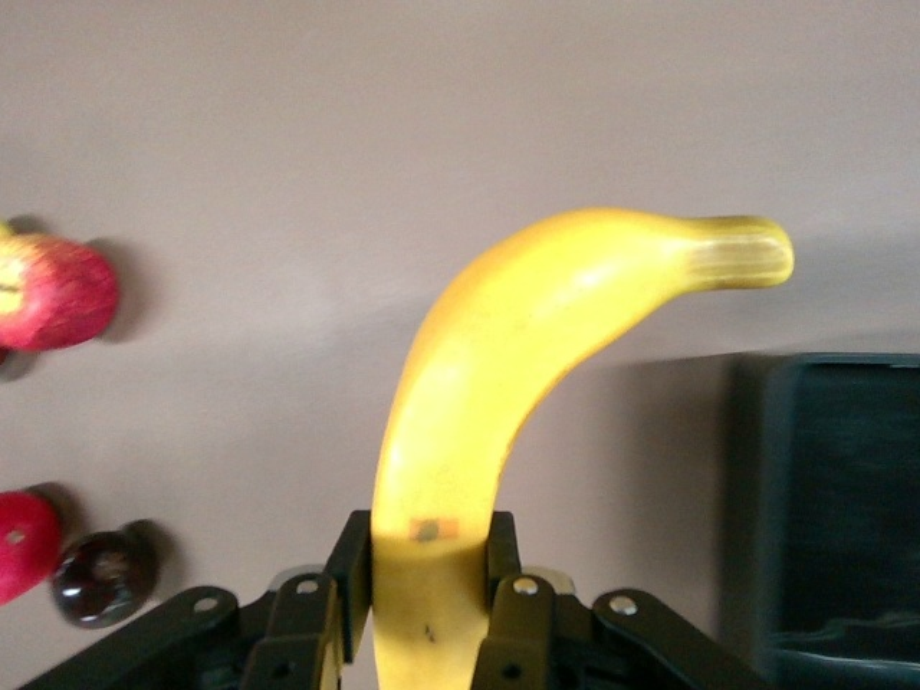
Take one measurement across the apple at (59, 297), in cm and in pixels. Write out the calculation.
True size ~ 6.7 cm
Opposite edges: (59, 237), (59, 347)
Size in pixels = 347 - 237 = 110 px
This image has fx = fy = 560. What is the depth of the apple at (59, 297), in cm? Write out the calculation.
Depth = focal length * true size / size in pixels = 560 * 6.7 / 110 = 34.1 cm
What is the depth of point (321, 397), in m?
0.359
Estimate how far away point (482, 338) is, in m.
0.132
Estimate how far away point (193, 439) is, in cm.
37.9
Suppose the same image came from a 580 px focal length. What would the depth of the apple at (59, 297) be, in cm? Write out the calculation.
Depth = focal length * true size / size in pixels = 580 * 6.7 / 110 = 35.3 cm
